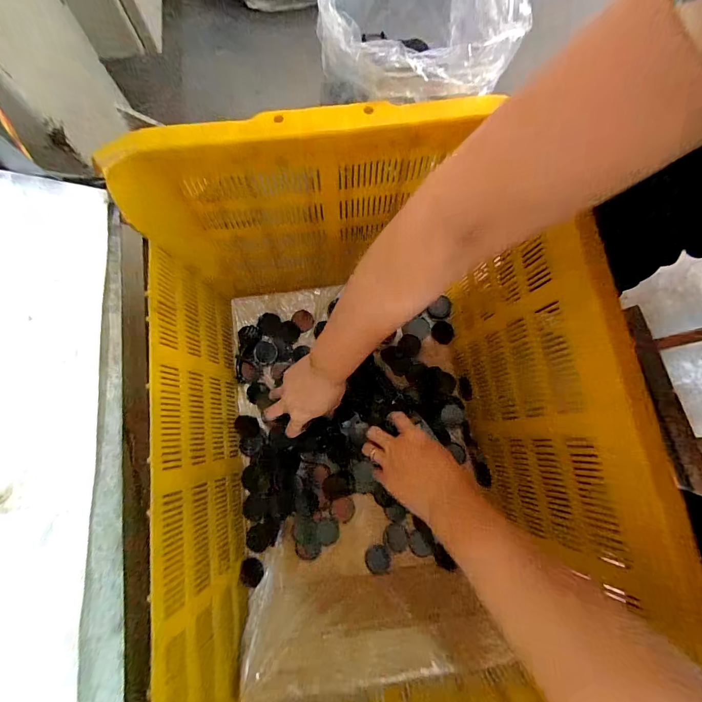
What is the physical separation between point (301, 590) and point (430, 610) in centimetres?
16.2

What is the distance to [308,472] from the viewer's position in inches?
20.56

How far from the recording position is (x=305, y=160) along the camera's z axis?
1.210 ft

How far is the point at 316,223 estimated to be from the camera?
0.470 meters

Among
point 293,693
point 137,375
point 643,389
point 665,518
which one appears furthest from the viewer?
point 137,375

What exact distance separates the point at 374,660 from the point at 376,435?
25.3 centimetres

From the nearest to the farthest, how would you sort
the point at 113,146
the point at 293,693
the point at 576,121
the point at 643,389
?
1. the point at 576,121
2. the point at 643,389
3. the point at 113,146
4. the point at 293,693

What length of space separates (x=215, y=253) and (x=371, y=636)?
0.512 metres

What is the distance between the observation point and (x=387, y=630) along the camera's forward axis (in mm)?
437

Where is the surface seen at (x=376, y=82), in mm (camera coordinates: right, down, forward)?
(24, -247, 338)

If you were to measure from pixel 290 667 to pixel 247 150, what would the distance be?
54.9 cm

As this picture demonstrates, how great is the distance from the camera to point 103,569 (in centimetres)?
29.1

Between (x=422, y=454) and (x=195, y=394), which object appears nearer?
(x=422, y=454)

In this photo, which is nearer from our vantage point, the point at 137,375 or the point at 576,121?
the point at 576,121

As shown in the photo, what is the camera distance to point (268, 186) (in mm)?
398

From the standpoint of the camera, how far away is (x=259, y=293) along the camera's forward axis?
22.89 inches

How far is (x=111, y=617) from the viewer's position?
0.932ft

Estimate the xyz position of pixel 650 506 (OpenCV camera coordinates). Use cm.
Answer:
(21.3, 11.0, 26.2)

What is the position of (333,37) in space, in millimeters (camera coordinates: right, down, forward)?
(-16, -277, 325)

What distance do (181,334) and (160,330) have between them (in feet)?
0.127

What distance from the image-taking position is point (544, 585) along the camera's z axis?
10.26 inches

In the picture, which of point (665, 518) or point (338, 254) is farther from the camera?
point (338, 254)

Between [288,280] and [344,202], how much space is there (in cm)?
17.8
